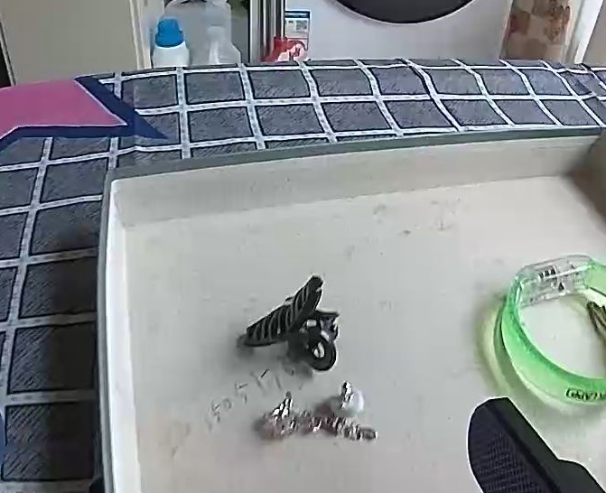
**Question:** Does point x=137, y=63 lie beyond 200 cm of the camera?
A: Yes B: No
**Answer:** B

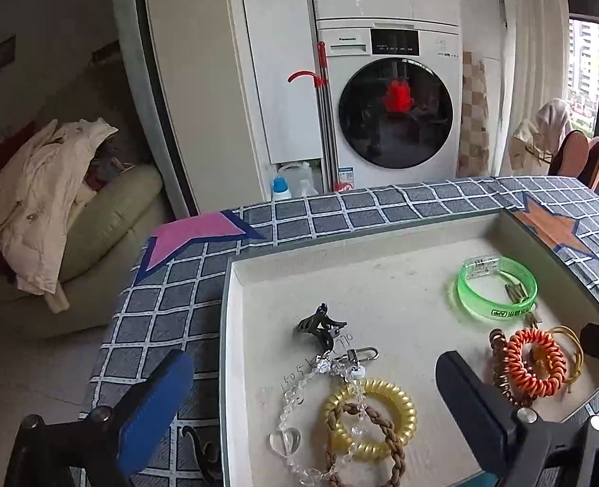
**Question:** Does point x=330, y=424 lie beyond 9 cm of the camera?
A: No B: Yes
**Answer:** B

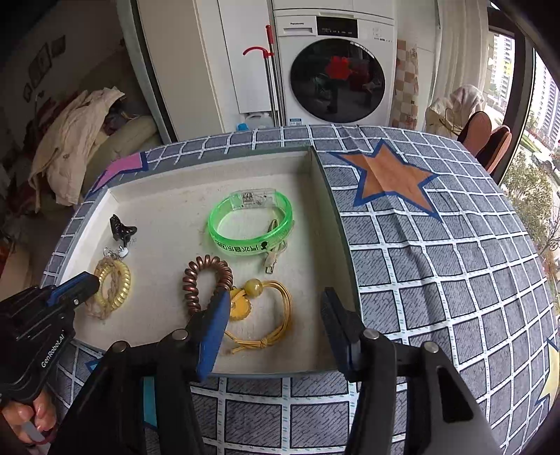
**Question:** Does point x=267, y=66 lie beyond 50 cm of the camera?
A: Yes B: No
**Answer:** A

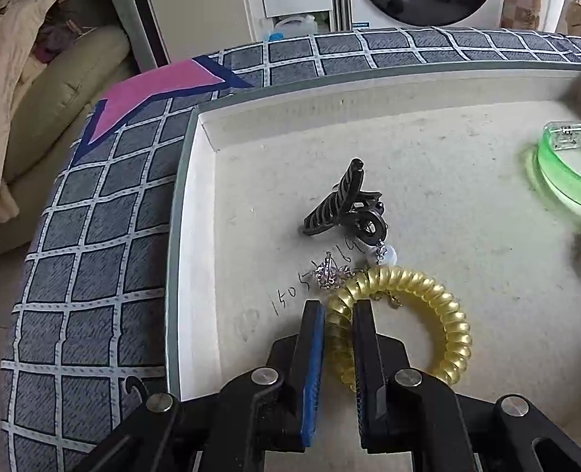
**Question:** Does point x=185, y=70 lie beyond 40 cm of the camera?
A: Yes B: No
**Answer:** B

